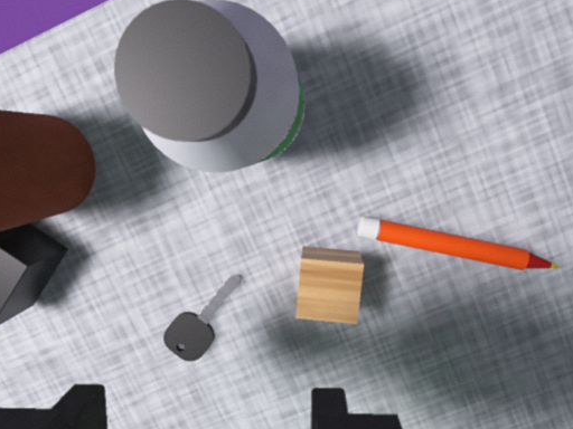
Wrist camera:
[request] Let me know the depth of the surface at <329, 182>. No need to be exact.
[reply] 9 in
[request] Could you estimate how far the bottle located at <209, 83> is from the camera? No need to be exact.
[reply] 4 in
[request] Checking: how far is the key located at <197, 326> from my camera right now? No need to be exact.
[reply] 9 in
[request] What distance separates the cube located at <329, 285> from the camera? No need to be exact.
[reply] 8 in
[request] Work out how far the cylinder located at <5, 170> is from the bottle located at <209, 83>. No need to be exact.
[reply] 4 in
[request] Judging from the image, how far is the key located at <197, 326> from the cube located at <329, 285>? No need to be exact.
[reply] 3 in
